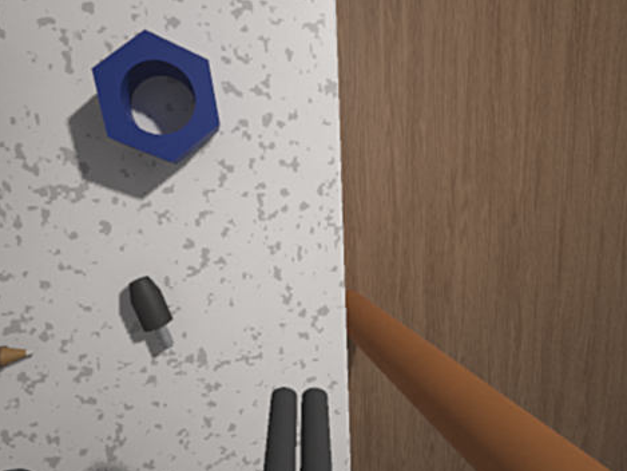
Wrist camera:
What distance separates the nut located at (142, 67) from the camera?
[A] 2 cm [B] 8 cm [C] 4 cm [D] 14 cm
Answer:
D
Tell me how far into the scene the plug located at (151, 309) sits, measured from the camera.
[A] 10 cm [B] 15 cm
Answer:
B
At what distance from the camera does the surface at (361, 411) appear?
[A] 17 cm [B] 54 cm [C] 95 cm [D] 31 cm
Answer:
C
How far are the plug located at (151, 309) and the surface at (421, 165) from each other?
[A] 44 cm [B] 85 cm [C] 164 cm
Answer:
B
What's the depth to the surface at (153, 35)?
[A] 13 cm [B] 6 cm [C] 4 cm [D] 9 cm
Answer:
A
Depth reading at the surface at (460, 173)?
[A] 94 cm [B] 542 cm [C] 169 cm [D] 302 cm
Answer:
A
